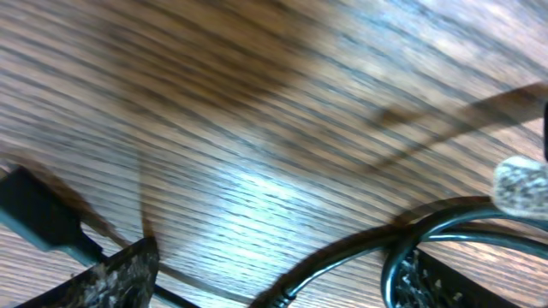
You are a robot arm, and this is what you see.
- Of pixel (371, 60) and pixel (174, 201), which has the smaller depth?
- Pixel (371, 60).
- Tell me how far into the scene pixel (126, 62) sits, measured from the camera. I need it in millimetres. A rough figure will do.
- Roughly 63 millimetres.
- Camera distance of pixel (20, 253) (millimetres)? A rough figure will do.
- Roughly 96 millimetres.
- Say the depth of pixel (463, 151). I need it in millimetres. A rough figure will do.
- Roughly 73 millimetres.
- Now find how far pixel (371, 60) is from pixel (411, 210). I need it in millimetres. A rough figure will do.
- Roughly 48 millimetres.
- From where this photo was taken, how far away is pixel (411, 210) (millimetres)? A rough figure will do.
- Roughly 83 millimetres.
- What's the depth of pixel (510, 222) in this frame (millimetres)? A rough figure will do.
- Roughly 85 millimetres.
